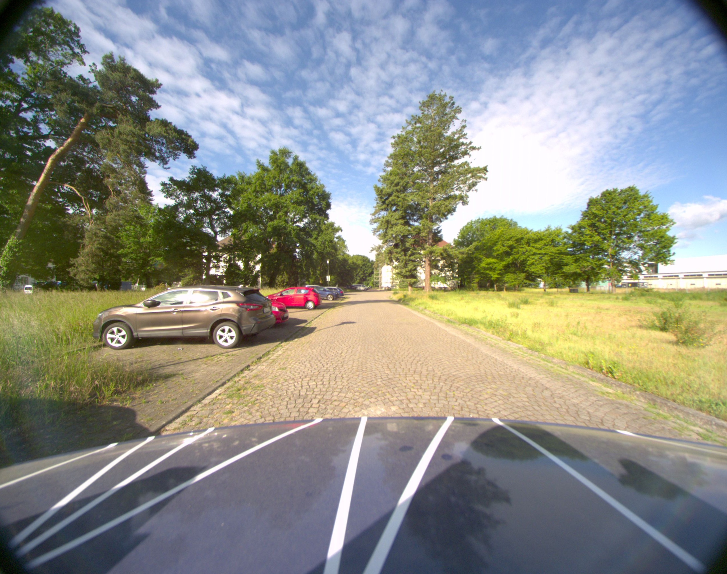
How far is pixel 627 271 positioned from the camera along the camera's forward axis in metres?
29.4

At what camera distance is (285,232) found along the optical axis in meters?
42.1

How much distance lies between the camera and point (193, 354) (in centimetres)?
647

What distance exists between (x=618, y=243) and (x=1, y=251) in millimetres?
52490

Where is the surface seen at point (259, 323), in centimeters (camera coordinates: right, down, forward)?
(-281, 90, 679)

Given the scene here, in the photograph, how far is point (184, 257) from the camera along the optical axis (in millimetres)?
32107

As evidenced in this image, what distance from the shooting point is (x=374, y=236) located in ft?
146

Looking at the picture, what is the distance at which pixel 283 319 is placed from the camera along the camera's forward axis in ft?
31.3

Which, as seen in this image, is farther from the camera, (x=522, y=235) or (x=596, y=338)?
(x=522, y=235)

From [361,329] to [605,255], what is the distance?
3321cm

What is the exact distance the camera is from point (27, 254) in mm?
23341

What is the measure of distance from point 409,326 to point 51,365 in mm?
9002

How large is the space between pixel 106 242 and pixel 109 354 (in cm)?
2135

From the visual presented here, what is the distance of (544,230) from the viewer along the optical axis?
134 feet

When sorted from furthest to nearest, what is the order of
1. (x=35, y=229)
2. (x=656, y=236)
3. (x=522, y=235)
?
(x=522, y=235) > (x=656, y=236) > (x=35, y=229)

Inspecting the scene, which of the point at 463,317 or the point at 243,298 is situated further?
the point at 463,317

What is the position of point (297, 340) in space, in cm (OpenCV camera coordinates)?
(-215, 162, 815)

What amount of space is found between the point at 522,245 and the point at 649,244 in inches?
700

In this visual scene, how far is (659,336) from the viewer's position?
7.75 metres

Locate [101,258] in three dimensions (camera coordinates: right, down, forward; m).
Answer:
(-21.60, -2.55, 20.97)

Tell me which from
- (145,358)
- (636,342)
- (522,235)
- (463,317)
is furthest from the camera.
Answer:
(522,235)

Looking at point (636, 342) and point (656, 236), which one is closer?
point (636, 342)

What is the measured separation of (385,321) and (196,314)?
7.39 meters
